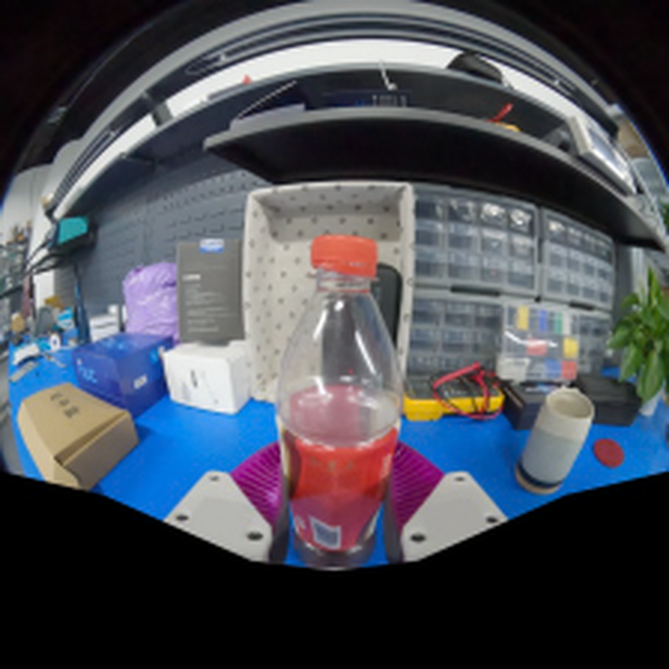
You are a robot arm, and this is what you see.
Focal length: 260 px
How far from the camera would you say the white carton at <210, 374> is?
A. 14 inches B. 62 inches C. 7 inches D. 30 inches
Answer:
A
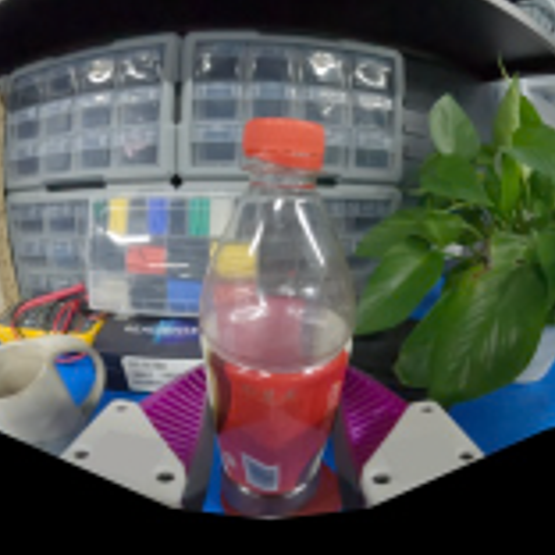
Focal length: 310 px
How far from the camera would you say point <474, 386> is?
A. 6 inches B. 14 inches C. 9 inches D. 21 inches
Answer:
A
